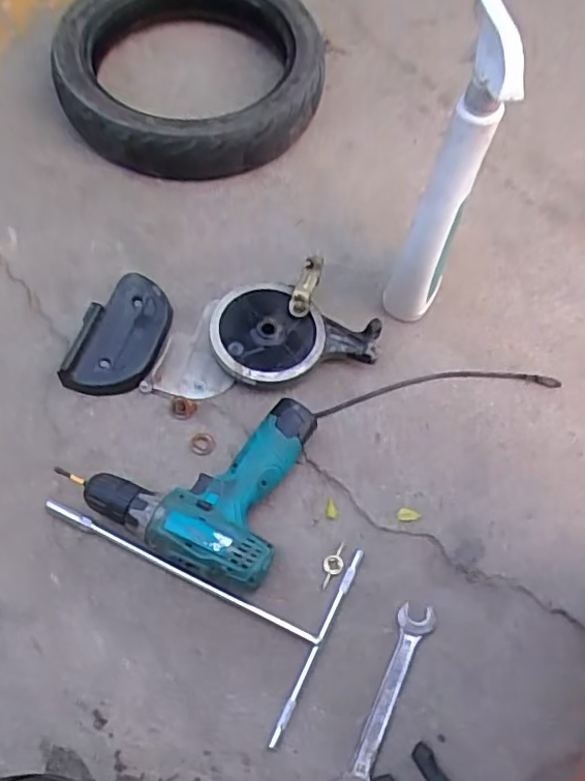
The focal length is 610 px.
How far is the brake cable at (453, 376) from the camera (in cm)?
68.2
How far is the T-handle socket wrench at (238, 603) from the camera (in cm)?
57.9
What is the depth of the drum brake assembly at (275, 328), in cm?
66.9
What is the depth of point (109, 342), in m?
0.648
